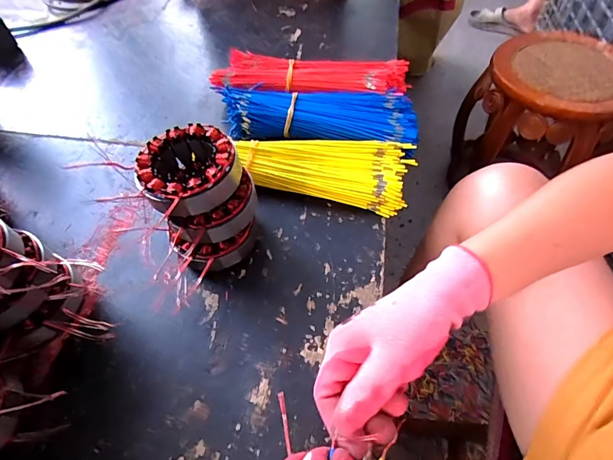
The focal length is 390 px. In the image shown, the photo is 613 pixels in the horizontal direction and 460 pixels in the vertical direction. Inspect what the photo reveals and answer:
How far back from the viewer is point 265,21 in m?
0.672

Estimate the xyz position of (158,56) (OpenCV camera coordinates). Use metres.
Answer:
(-0.241, -0.282, 0.630)

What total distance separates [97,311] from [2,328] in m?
0.074

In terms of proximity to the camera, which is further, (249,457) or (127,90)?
(127,90)

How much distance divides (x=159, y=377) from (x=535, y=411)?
38.6cm

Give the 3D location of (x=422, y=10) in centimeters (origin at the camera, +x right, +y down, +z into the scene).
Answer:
(34.2, -64.6, 113.7)

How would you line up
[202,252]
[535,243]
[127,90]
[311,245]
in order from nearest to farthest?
[535,243], [202,252], [311,245], [127,90]

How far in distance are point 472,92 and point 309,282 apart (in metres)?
0.829

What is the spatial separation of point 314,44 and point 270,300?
17.80 inches

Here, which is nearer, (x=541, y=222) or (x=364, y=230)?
(x=541, y=222)

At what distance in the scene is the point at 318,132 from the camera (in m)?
0.469

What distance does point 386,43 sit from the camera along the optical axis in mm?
619

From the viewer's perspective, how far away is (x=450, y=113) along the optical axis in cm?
136.8

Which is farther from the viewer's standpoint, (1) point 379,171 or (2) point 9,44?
(2) point 9,44

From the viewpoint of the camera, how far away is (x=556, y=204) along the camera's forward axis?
0.297 metres

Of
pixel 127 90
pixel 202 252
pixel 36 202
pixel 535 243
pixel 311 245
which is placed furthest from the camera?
pixel 127 90

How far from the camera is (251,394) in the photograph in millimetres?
325

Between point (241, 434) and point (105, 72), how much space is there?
21.83 inches

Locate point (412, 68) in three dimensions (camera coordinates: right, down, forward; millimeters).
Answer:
(379, -575, 1377)

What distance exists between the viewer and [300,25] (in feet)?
2.160

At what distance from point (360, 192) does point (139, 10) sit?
593 mm

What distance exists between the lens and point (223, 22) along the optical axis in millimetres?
671

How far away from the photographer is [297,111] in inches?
18.56
